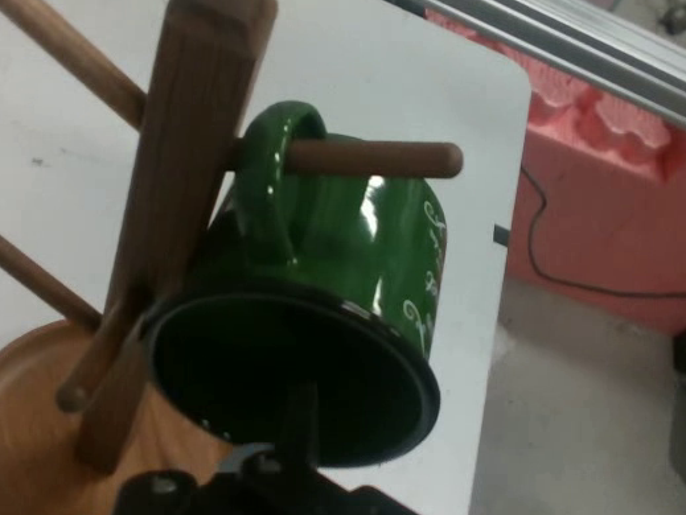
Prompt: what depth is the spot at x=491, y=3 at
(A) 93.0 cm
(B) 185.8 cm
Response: A

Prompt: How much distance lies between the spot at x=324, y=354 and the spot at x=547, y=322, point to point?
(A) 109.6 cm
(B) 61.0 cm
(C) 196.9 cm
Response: A

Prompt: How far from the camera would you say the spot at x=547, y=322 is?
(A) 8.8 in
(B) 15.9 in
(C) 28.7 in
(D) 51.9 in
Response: D

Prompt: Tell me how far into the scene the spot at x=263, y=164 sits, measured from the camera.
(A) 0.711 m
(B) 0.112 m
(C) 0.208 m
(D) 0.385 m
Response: C

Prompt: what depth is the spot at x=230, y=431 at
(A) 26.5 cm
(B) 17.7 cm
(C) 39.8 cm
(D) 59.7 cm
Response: A

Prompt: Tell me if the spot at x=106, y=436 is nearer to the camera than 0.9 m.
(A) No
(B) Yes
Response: B

